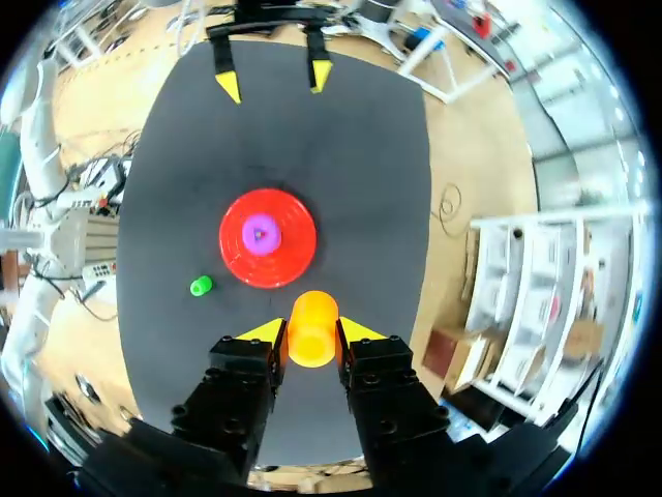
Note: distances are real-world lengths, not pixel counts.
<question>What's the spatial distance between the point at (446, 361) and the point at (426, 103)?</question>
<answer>~194.7 centimeters</answer>
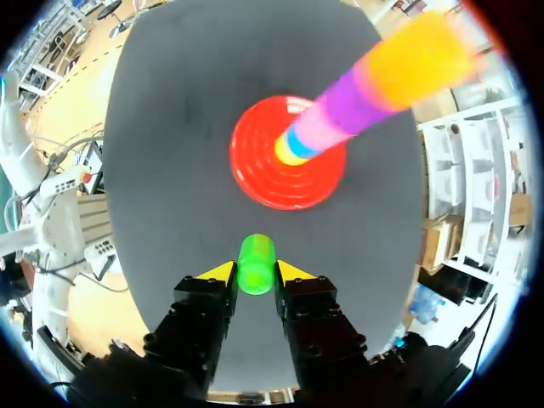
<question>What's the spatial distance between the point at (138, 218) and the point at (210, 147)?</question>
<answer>~17.1 centimeters</answer>
